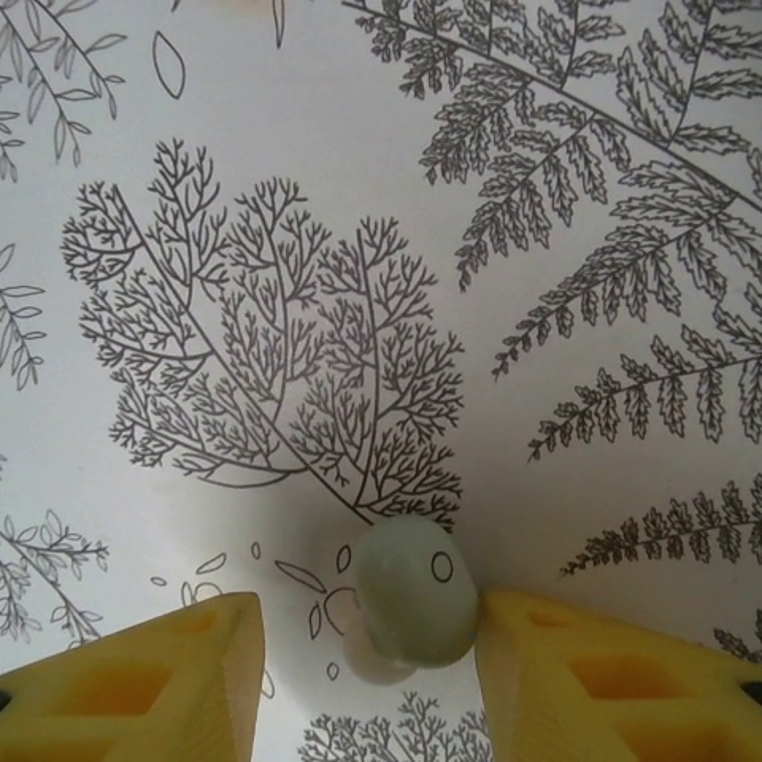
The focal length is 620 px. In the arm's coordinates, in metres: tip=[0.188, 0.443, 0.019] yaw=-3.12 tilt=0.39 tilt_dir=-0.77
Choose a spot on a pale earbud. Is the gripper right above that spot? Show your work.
Pale earbud: pixel (405, 613)
Going straight down, the gripper lands at: (369, 616)
Offset right in the picture: about 0.006 m
Offset up in the picture: about 0.004 m
Picture right, in the arm's axes = (cos(yaw), sin(yaw)) = (cos(-3.12), sin(-3.12)) = (-1.000, -0.022)
Picture up, in the arm's axes = (-sin(yaw), cos(yaw)) = (0.022, -1.000)
Move = offset right * picture right + offset up * picture up = 0.006 * (-1.000, -0.022) + 0.004 * (0.022, -1.000) = (-0.006, -0.004) m
Target = tip + move = (0.188, 0.443) + (-0.006, -0.004) = (0.182, 0.439) m
Length of the move = sqrt((-0.006)^2 + (-0.004)^2) = 0.007 m
Lined up (within 0.02 m)? 0.007 < 0.02, so yes
